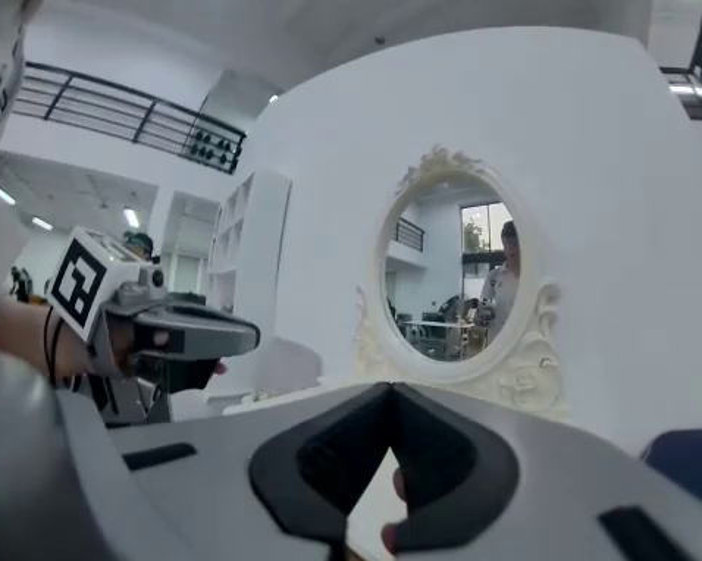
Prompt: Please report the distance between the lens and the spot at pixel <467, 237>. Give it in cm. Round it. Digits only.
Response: 56

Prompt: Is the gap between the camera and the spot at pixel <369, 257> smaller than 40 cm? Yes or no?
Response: no

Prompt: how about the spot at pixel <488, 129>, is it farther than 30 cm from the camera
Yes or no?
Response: yes

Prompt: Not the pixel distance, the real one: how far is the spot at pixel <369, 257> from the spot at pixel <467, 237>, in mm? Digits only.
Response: 335

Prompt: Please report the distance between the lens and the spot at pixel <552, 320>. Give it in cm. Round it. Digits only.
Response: 36

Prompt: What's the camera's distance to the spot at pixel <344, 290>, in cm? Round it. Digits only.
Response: 87

